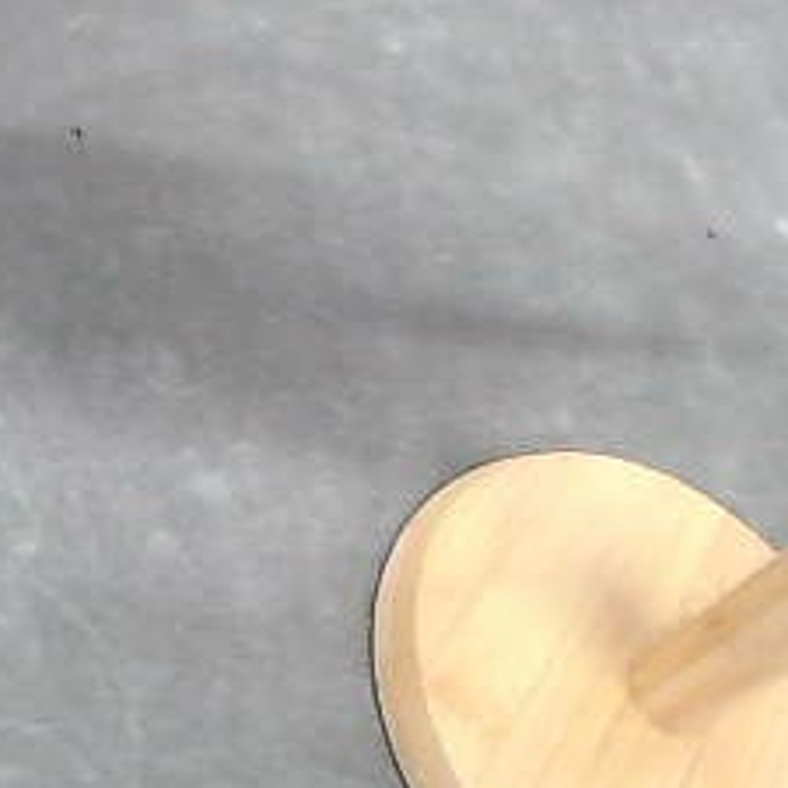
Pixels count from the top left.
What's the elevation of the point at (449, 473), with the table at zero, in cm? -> 0.0
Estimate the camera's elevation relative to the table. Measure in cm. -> 30.0
